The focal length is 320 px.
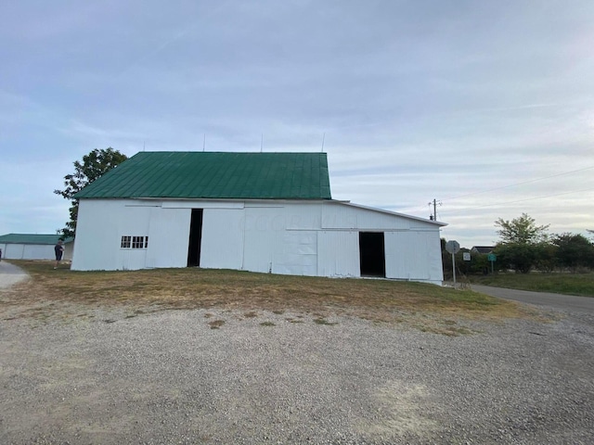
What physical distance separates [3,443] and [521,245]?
119 ft

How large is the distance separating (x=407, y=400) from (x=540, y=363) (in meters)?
2.63

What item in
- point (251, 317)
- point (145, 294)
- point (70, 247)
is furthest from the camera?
point (70, 247)

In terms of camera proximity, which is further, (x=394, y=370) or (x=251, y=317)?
(x=251, y=317)

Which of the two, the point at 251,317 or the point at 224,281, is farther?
the point at 224,281

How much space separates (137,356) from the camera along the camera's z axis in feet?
14.1

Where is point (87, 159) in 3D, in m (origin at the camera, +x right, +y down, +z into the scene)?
(-19.93, -5.97, 30.34)

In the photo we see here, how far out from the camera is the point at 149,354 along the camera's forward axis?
4.39 metres

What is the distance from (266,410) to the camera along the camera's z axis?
9.94ft

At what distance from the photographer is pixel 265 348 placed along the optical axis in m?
4.76

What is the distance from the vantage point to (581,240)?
28.9 meters

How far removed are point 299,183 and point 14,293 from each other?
1292 cm

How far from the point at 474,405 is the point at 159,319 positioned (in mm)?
5457

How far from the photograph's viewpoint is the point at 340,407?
3.11 m

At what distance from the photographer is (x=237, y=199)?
1692cm

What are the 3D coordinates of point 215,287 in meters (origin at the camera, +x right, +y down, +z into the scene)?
(-2.60, 2.09, 10.20)

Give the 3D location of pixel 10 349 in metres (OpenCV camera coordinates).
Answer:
(-4.05, 1.81, 4.51)

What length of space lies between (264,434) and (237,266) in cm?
1409

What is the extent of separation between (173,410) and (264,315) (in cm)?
386

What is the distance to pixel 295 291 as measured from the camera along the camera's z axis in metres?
10.2

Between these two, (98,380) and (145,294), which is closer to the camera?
(98,380)

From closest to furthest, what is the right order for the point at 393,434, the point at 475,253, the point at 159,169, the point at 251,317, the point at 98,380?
1. the point at 393,434
2. the point at 98,380
3. the point at 251,317
4. the point at 159,169
5. the point at 475,253

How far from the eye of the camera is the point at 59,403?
10.1 feet
